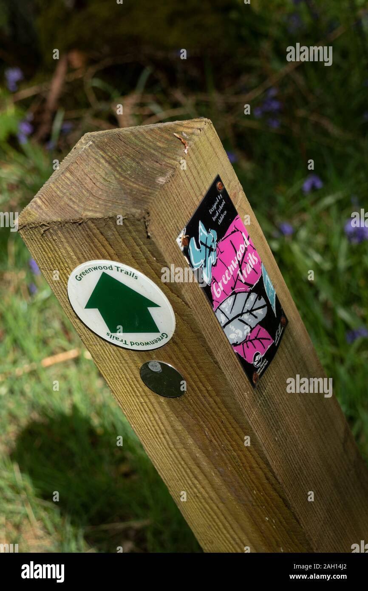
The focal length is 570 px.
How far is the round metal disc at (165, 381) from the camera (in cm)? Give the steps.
Opposite edges: (142, 364), (182, 395)
True size: about 9.3 cm
Size in the image = sqrt((182 - 142)^2 + (395 - 364)^2) = 51 px
Depth = focal length * true size / size in the image = 570 * 9.3 / 51 = 103.9 cm
